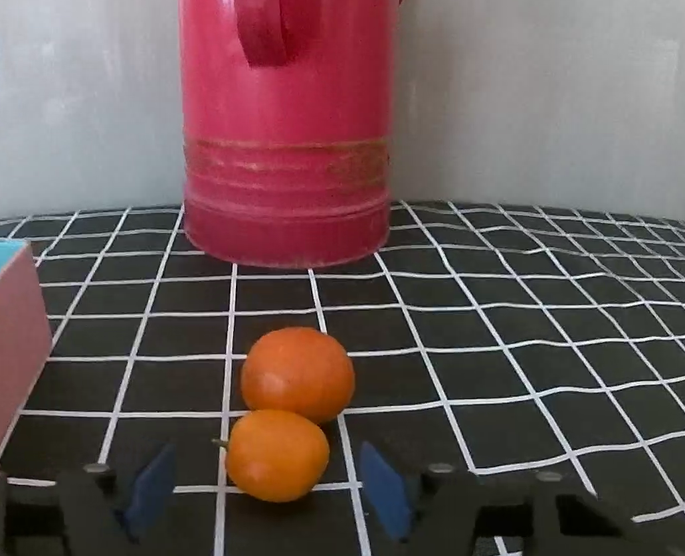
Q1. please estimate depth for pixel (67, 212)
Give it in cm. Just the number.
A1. 38.1

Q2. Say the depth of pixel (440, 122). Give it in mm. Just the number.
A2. 437

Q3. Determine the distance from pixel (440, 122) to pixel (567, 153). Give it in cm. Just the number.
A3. 14.9

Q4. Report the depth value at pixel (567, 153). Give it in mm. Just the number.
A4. 470

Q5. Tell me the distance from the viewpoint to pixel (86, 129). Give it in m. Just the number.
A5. 0.383

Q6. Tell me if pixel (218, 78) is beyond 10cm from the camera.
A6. yes

